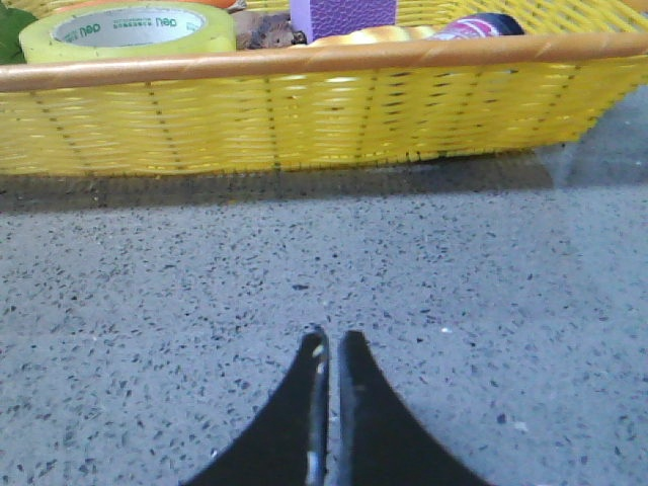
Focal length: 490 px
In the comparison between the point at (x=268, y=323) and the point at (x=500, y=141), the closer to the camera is the point at (x=268, y=323).
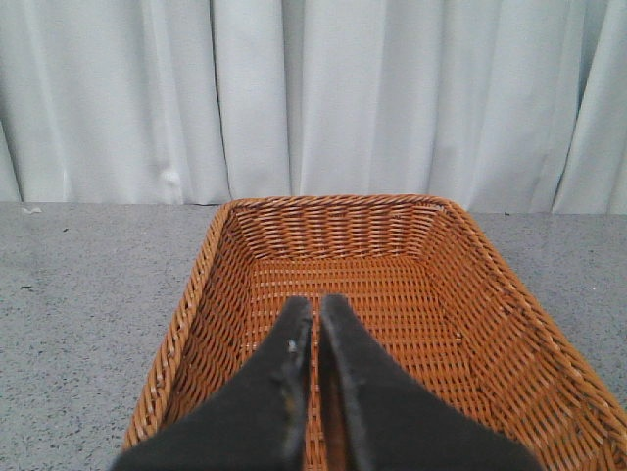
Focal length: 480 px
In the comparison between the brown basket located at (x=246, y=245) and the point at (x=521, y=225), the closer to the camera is the brown basket located at (x=246, y=245).
